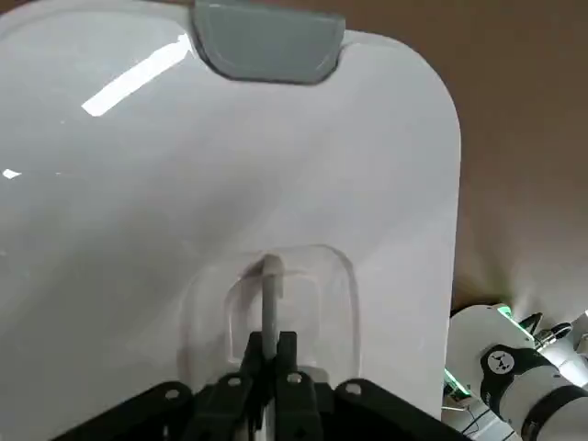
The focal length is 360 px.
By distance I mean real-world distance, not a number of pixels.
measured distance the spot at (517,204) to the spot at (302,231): 44.1 centimetres
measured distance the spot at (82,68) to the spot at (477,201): 47.2 centimetres
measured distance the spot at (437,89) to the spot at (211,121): 11.2 centimetres
